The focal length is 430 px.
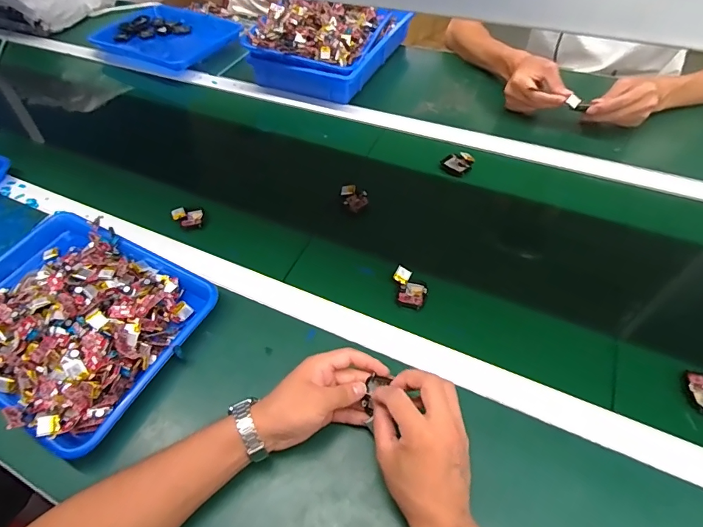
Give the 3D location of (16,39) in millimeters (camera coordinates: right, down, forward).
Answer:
(-848, -568, 1002)

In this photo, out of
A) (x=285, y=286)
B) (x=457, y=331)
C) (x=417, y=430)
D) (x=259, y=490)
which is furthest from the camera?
(x=285, y=286)

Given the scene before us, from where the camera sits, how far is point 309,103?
86.3 centimetres

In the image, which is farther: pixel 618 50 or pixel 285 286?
pixel 618 50

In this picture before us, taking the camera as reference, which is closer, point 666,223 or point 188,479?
point 188,479

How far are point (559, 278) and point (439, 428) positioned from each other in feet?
2.73

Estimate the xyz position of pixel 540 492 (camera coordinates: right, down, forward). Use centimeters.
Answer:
(18.0, 22.1, 43.1)

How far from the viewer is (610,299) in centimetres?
102.3

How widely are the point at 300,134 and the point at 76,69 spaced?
2.439 feet

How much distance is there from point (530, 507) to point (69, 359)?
1.648 feet

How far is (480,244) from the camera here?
46.49 inches

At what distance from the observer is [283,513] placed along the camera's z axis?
0.40 metres

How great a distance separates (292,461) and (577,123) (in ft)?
2.46

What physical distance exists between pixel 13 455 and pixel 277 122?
800mm

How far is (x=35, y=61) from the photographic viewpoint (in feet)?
3.51

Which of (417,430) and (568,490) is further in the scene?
(568,490)

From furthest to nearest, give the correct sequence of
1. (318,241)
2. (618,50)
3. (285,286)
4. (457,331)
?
(618,50)
(285,286)
(318,241)
(457,331)

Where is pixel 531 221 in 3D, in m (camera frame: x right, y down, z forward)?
(0.433, -0.102, 1.085)

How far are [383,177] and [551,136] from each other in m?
0.51

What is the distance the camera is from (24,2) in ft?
3.17

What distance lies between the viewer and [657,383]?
1.642ft

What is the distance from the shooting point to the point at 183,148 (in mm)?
1503

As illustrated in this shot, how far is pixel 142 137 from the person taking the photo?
4.548 feet
